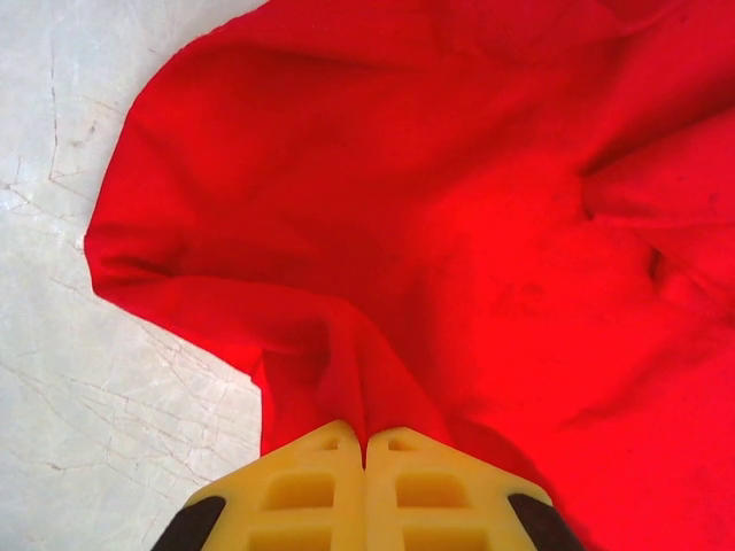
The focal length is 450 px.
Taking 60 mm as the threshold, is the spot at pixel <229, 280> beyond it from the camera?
yes
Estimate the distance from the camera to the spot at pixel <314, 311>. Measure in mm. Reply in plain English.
The photo places the spot at pixel <314, 311> at a depth of 137 mm.
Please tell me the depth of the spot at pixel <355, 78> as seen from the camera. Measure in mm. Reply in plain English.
The camera is separated from the spot at pixel <355, 78> by 137 mm.
